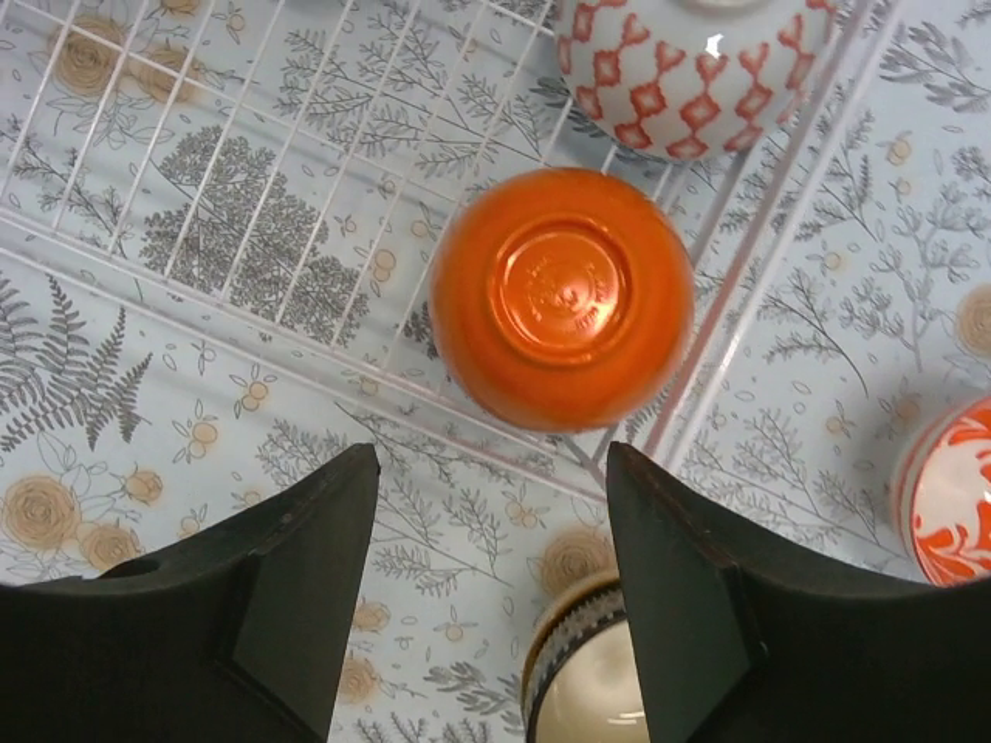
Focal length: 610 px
Estimate the left/right move needed to align the gripper with the red-patterned white bowl at 678,78. Roughly is fine. Tell me briefly.
Answer: Around 70mm right.
Compute the depth of the red-patterned white bowl at 678,78 in camera coordinates. Roughly is fine. Tell me briefly.
Answer: Approximately 227mm.
